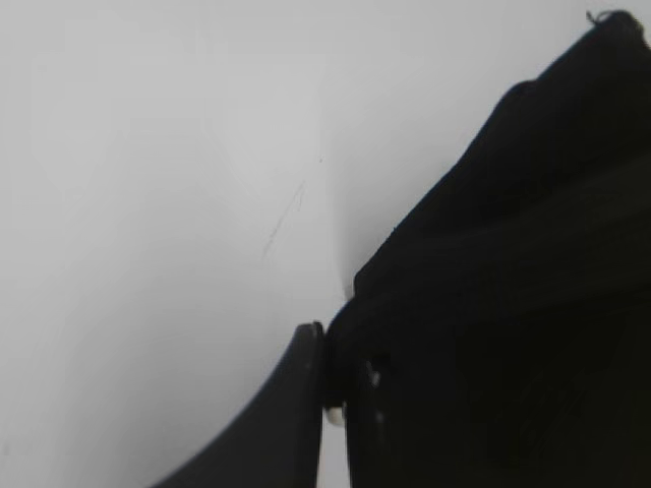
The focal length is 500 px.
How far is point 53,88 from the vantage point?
342mm

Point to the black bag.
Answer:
[509, 336]

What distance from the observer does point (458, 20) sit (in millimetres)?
409

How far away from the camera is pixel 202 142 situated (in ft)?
1.09

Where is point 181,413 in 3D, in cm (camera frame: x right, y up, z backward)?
(-7.2, -9.0, -24.5)

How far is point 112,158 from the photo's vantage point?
0.32 m

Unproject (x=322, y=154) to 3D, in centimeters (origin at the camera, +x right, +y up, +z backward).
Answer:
(-0.4, 5.1, -33.7)

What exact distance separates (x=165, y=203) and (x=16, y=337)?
4.09 inches

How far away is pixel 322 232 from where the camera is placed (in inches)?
12.12

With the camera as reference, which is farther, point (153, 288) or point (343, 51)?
point (343, 51)

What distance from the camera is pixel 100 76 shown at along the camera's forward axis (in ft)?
1.16

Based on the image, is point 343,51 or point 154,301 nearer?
point 154,301

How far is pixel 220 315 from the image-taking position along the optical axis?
0.27m

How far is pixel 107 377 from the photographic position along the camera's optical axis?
25.1cm

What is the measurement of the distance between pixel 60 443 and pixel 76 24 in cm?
29.5

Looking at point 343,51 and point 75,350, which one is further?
point 343,51

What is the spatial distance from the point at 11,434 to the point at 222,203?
0.16 meters

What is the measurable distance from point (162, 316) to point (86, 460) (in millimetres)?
73
